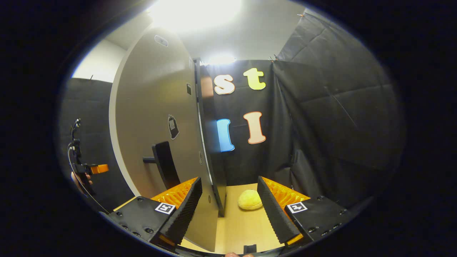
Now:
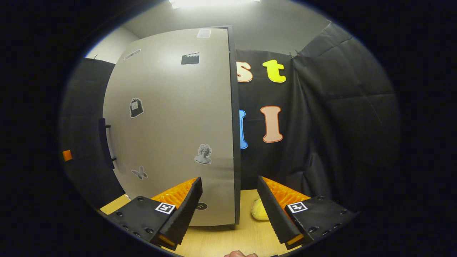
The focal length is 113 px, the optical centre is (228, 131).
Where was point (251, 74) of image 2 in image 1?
[234, 85]
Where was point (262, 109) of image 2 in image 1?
[244, 115]
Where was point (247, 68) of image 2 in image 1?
[230, 80]
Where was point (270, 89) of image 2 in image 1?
[251, 96]
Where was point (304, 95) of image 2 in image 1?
[284, 98]
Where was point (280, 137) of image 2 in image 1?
[264, 138]
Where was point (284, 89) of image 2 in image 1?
[264, 94]
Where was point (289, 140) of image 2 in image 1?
[273, 140]
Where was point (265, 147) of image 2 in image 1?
[252, 148]
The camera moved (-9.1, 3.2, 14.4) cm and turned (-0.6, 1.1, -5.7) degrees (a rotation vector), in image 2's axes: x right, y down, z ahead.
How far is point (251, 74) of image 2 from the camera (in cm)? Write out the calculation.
Same point in image 1: (234, 85)
Lens distortion: too large to triangulate
Estimated depth ≈ 66.9 cm
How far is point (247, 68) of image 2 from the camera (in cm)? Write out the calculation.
Same point in image 1: (230, 80)
Lens distortion: too large to triangulate
Estimated depth ≈ 66.4 cm
